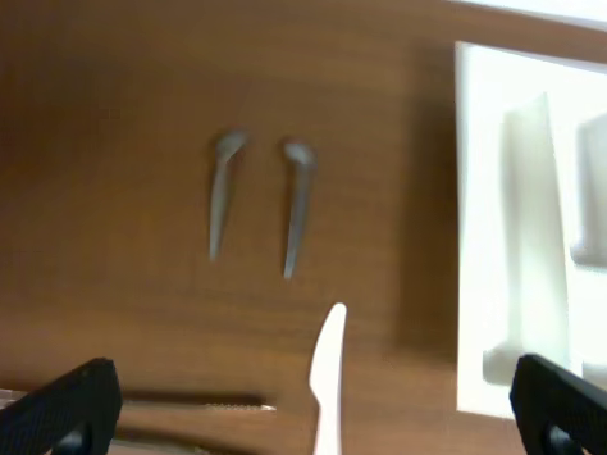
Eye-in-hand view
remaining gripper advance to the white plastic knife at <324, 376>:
18cm.
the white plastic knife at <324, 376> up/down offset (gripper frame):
18cm down.
